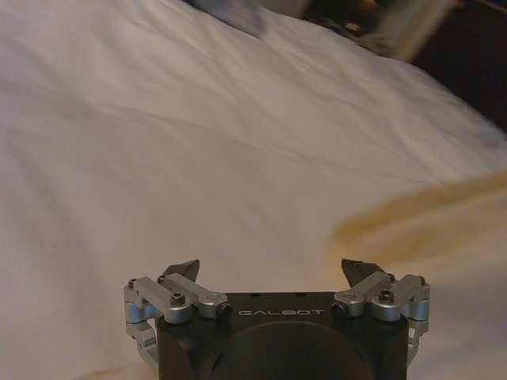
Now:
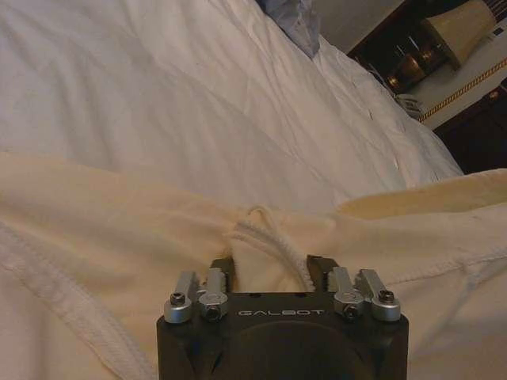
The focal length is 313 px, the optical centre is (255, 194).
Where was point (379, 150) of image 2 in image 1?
[356, 105]
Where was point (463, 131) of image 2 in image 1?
[439, 51]
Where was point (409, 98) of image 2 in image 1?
[374, 37]
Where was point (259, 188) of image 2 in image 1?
[236, 196]
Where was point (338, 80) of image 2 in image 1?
[295, 48]
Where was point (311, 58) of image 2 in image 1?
[258, 37]
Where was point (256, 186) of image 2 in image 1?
[232, 195]
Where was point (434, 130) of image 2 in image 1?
[408, 60]
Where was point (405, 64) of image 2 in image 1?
[360, 5]
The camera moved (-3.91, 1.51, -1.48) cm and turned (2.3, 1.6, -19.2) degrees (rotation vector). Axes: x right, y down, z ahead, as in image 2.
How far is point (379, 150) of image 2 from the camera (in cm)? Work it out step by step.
Match in image 1: (356, 105)
Lens distortion: small
Without the rotation = (356, 105) rotated by (-2.3, -1.6, 19.2) degrees = (367, 155)
Parallax in x = 367 - 379 = -12 px
Pixels from centre = 367 - 255 = 112 px
Depth = (focal length * move right - pixels from centre * move ahead) / parallax = (313 * (-3.91) - 112 * (-1.48)) / (-12) = (-1223.83 - (-165.76)) / (-12) = -1058.07 / (-12) = 88.2 cm
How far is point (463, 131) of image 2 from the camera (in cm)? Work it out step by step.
Match in image 1: (439, 51)
Lens distortion: small
Without the rotation = (439, 51) rotated by (-2.3, -1.6, 19.2) degrees = (459, 132)
Parallax in x = 459 - 463 = -4 px, too small to triangulate
Estimated depth: about 201.2 cm
